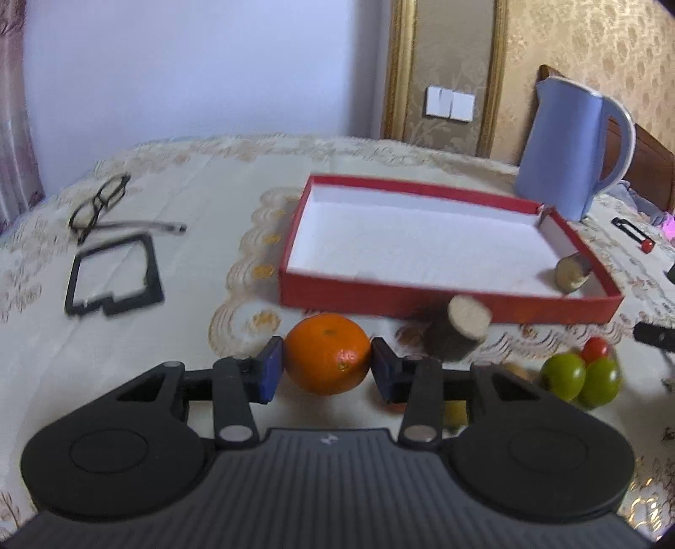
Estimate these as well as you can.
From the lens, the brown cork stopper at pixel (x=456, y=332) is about 17 centimetres away.
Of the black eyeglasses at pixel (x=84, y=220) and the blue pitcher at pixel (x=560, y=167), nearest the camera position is the black eyeglasses.
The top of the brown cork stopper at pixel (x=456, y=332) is 3 centimetres above the work surface.
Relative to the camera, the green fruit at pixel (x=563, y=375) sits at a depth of 14 centimetres.
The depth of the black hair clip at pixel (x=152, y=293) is 21 centimetres.
